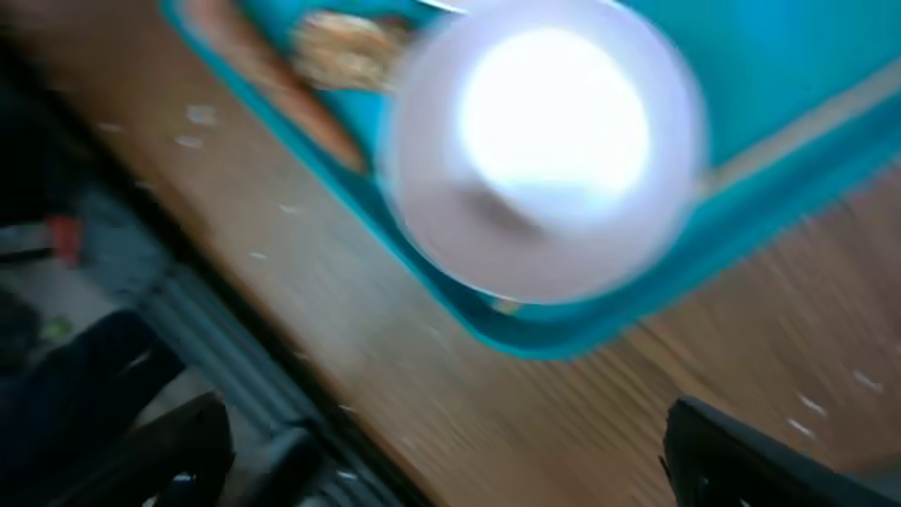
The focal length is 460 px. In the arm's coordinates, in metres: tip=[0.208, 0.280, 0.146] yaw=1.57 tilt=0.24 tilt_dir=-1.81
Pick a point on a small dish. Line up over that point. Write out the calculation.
Small dish: pixel (548, 141)
Going straight down, the gripper lands at: (513, 226)
Offset right in the image ≈ 0.013 m
Offset up in the image ≈ 0.038 m
Image right, in the arm's axes = (cos(yaw), sin(yaw)) = (cos(1.57), sin(1.57)) = (0.001, 1.000)
Image up, in the arm's axes = (-sin(yaw), cos(yaw)) = (-1.000, 0.001)
Move = offset right × image right + offset up × image up = 0.013 × (0.001, 1.000) + 0.038 × (-1.000, 0.001) = (-0.038, 0.013) m
Goal = tip + move = (0.208, 0.280) + (-0.038, 0.013) = (0.170, 0.293) m
Length of the move = √((-0.038)² + 0.013²) = 0.040 m
Lined up before the move (within 0.02 m)? 0.040 ≥ 0.02, so no
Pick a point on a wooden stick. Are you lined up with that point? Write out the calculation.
Wooden stick: pixel (808, 130)
Going straight down, the gripper lands at: (513, 226)
Offset right in the image ≈ 0.116 m
Offset up in the image ≈ 0.047 m
Image right, in the arm's axes = (cos(yaw), sin(yaw)) = (cos(1.57), sin(1.57)) = (0.001, 1.000)
Image up, in the arm's axes = (-sin(yaw), cos(yaw)) = (-1.000, 0.001)
Move = offset right × image right + offset up × image up = 0.116 × (0.001, 1.000) + 0.047 × (-1.000, 0.001) = (-0.047, 0.116) m
Goal = tip + move = (0.208, 0.280) + (-0.047, 0.116) = (0.161, 0.396) m
Length of the move = √((-0.047)² + 0.116²) = 0.125 m
Lined up (within 0.02 m)? 0.125 ≥ 0.02, so no
